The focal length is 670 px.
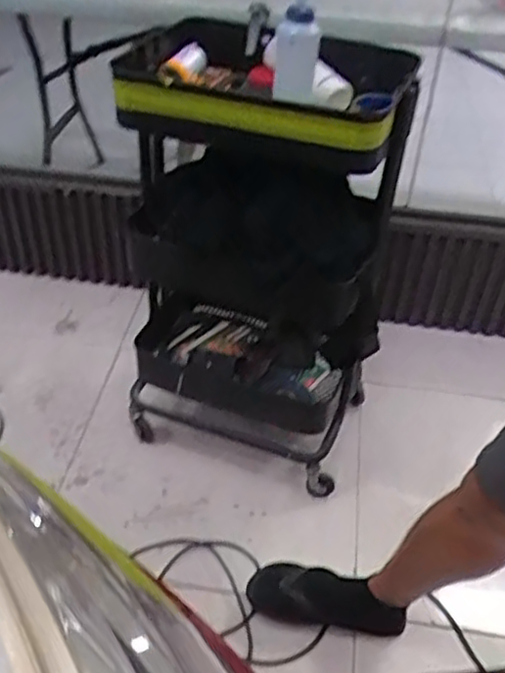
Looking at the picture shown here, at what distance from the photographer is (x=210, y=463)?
1.413 meters

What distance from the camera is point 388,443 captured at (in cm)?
147.6

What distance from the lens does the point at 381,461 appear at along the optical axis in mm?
1436

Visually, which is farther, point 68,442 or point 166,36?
point 68,442

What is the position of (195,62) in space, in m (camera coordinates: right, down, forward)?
(-0.095, -0.452, 1.131)

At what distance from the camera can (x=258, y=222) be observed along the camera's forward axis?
113.9 centimetres

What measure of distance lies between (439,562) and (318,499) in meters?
0.435

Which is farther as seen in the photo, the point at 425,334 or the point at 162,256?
the point at 425,334

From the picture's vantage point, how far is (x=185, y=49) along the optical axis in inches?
44.56

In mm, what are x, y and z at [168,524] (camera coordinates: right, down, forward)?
(-165, 372, 1314)

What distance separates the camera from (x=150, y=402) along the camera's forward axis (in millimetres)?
1461

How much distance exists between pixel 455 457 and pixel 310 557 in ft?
1.302

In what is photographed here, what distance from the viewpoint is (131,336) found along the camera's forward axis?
5.621 feet

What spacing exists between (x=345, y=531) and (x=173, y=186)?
2.416 ft

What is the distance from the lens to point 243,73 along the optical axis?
117.6 centimetres

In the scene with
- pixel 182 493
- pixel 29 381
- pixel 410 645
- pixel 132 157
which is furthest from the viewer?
pixel 132 157

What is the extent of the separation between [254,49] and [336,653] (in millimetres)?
1022

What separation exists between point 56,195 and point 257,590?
1104 mm

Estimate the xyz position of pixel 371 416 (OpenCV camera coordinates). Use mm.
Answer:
(272, 183, 1545)

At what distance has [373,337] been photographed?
1.193 metres

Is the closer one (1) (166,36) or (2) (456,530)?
(2) (456,530)

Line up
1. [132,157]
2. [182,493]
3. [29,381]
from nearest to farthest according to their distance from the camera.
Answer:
[182,493]
[29,381]
[132,157]

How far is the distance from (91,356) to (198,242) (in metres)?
0.558
